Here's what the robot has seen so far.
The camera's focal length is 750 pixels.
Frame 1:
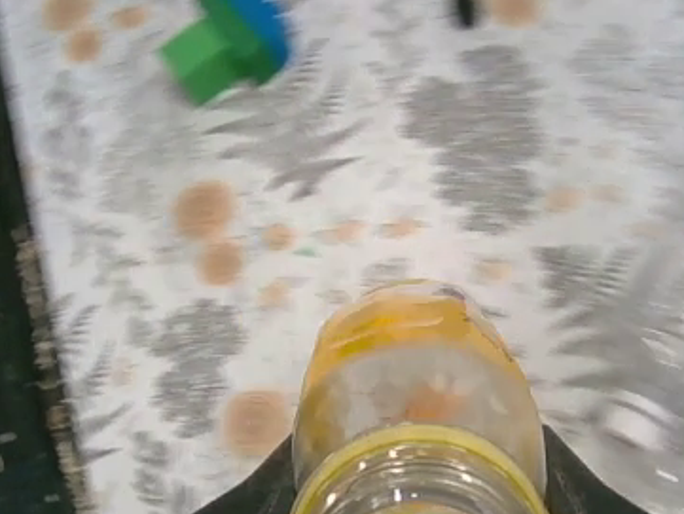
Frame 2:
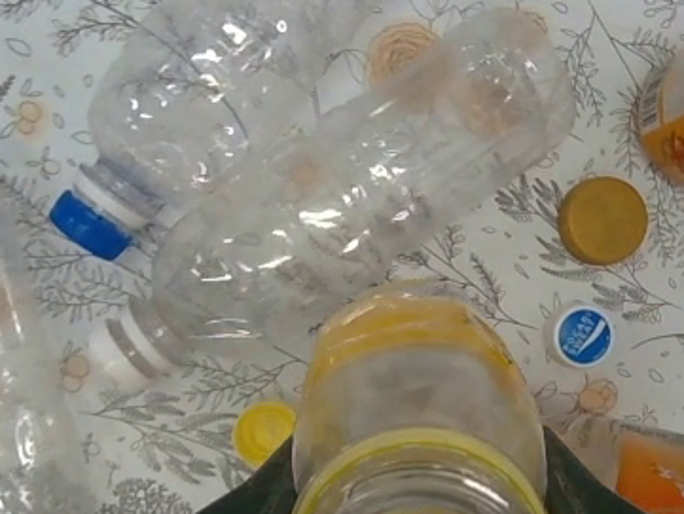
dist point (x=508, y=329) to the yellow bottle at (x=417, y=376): 22.9cm.
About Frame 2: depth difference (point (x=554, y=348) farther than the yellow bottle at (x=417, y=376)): 21.4cm.
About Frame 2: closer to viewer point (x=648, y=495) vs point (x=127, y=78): Point (x=648, y=495).
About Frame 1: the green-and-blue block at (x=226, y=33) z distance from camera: 50.5cm.
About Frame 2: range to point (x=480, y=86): 34.1cm.
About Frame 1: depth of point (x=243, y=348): 45.3cm.
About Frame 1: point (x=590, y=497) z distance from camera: 9.5cm.
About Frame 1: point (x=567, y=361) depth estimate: 39.3cm.
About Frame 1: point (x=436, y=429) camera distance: 10.6cm.
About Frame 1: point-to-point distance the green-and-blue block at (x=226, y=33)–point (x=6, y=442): 29.2cm.
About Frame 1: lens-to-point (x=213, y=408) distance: 44.4cm.
